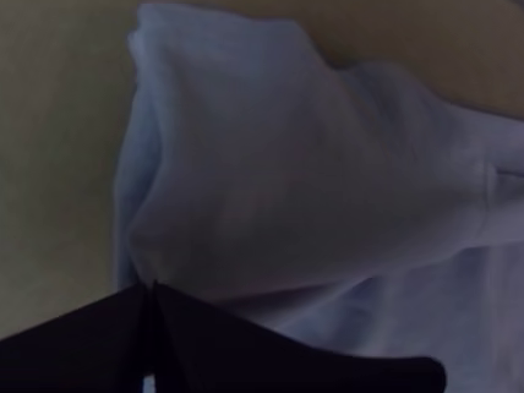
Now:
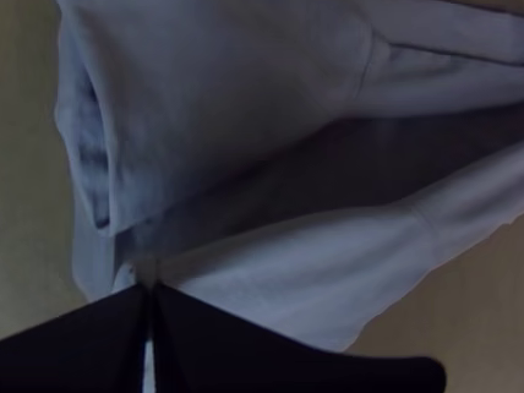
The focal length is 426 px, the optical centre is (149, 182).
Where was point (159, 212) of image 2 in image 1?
hidden
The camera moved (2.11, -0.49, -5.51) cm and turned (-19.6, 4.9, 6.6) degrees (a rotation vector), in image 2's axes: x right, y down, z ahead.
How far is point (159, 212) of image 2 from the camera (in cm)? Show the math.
Same point in image 1: hidden, so can't triangulate
Depth ≈ 20.4 cm
